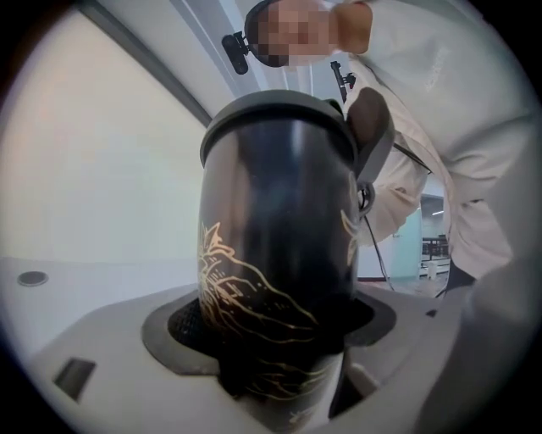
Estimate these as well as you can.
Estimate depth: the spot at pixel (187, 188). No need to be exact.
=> Close to 0.85 m.
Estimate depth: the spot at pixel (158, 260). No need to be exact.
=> Close to 0.63 m.
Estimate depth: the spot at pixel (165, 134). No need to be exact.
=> Close to 0.60 m.
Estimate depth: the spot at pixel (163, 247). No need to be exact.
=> Close to 0.67 m.
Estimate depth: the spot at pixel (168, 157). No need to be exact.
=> Close to 0.67 m.
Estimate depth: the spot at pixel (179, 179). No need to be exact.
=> Close to 0.77 m.
